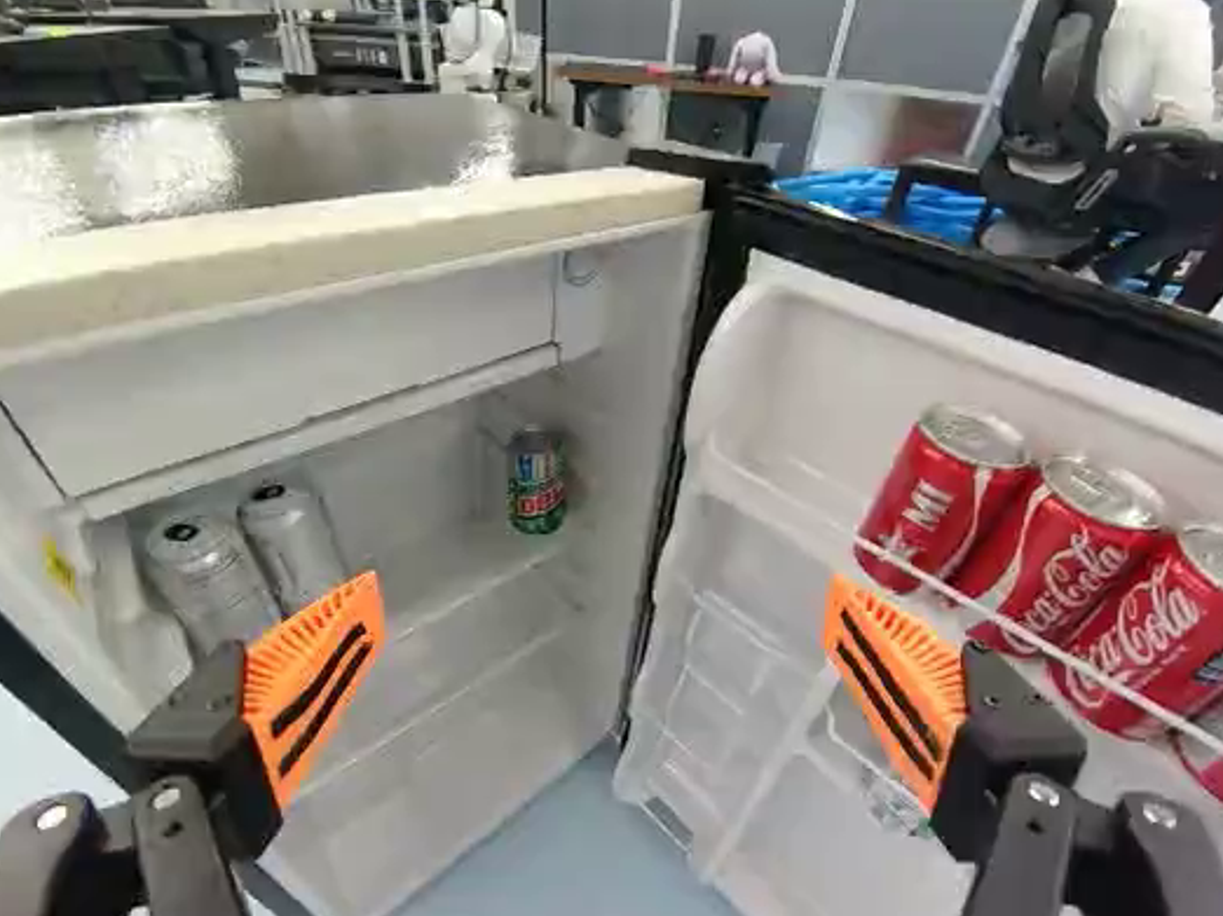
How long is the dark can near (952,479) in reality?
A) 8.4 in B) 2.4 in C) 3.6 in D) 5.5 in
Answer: C)
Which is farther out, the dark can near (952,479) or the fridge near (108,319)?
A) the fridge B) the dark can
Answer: B)
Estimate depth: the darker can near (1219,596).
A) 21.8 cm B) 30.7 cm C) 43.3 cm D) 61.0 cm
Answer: A)
